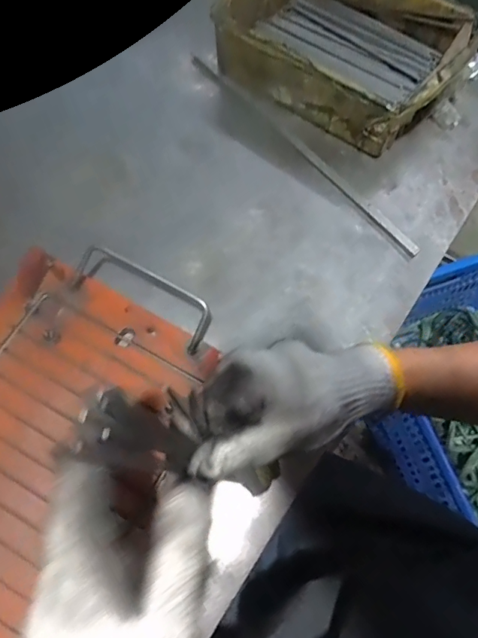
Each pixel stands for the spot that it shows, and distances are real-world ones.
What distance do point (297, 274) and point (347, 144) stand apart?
168mm

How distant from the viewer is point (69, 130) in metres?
0.534

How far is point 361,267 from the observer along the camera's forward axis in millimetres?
474

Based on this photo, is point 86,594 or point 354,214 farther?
point 354,214

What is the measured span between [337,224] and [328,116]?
0.124 meters

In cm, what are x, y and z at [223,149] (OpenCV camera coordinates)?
(-1.7, -18.6, 51.8)

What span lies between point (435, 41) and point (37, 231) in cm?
48.9

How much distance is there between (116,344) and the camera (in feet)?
1.406

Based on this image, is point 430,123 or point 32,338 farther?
point 430,123

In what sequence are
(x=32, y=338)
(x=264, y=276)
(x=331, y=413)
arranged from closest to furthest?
(x=331, y=413), (x=32, y=338), (x=264, y=276)

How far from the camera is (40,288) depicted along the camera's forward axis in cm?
44.1

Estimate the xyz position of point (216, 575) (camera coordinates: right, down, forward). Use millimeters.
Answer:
(-18, 203, 380)

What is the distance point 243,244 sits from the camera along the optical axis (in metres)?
0.479

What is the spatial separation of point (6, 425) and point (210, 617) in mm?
225

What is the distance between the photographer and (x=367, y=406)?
0.288m

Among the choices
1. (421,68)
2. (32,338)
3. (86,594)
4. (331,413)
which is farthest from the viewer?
(421,68)

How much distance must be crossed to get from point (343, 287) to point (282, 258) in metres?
0.068

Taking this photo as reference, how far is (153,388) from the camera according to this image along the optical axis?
0.413 m

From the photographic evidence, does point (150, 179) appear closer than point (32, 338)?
No

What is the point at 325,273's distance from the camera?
1.546 feet

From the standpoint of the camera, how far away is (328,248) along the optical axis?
48.1cm

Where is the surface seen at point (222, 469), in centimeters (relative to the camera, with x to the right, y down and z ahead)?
(-1.0, 8.6, 27.3)

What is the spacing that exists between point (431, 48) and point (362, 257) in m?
0.278
